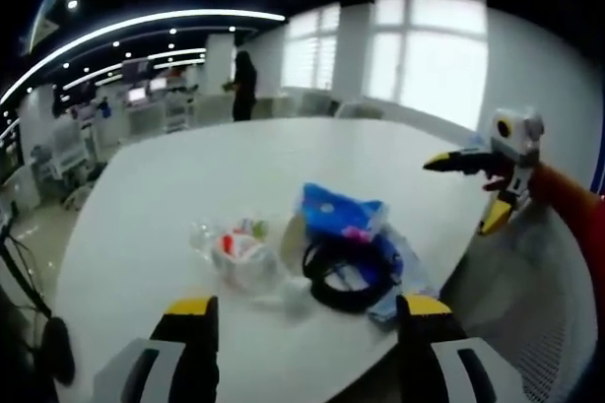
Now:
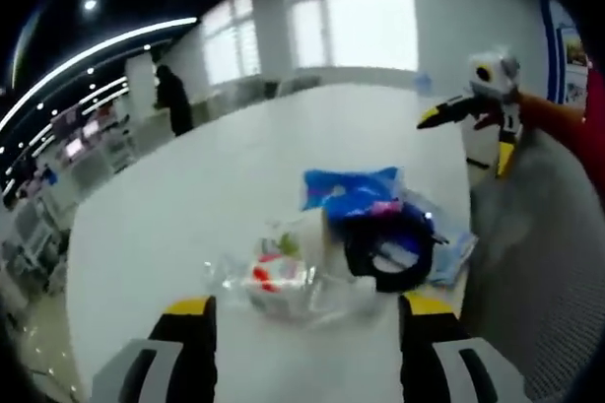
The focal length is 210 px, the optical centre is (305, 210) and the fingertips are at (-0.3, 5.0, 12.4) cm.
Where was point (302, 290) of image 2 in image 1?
[249, 265]
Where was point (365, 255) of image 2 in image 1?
[323, 268]
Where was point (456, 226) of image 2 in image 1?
[425, 278]
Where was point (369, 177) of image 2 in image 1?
[355, 204]
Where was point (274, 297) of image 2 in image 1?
[229, 261]
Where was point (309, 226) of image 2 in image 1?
[280, 221]
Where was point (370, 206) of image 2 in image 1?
[345, 228]
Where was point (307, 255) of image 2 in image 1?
[269, 243]
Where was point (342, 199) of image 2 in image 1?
[327, 215]
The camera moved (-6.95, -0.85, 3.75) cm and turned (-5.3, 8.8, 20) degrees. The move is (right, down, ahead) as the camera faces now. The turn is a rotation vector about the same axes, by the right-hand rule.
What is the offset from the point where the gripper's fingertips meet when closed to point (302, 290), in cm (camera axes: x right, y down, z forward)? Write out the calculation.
In image 1: (249, 265)
Lens distortion: small
Corrected for the turn = (249, 265) rotated by (5.3, -8.8, -20) degrees = (235, 269)
Parallax in x = 235 - 302 = -67 px
Pixels from centre = 235 - 305 = -70 px
Depth = (focal length * move right - pixels from centre * move ahead) / parallax = (210 * (-6.95) - (-70) * 3.75) / (-67) = (-1459.5 - (-262.5)) / (-67) = -1197 / (-67) = 17.9 cm
Right of the camera ~ -0.3 cm
Down from the camera ~ 7.2 cm
Offset = (right, down, depth) - fingertips = (-0.3, 7.2, 17.9) - (-0.3, 5.0, 12.4) = (0.0, 2.2, 5.5) cm
Between the fingers? no
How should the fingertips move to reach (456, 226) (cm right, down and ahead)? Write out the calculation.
In image 1: (425, 278)
Lens distortion: too large to triangulate
Depth by eye ~ 24.7 cm
Right of the camera ~ 22.0 cm
Down from the camera ~ 2.4 cm
Offset = (right, down, depth) - fingertips = (22.0, 2.4, 24.7) - (-0.3, 5.0, 12.4) = (22.3, -2.6, 12.3) cm
Between the fingers? no
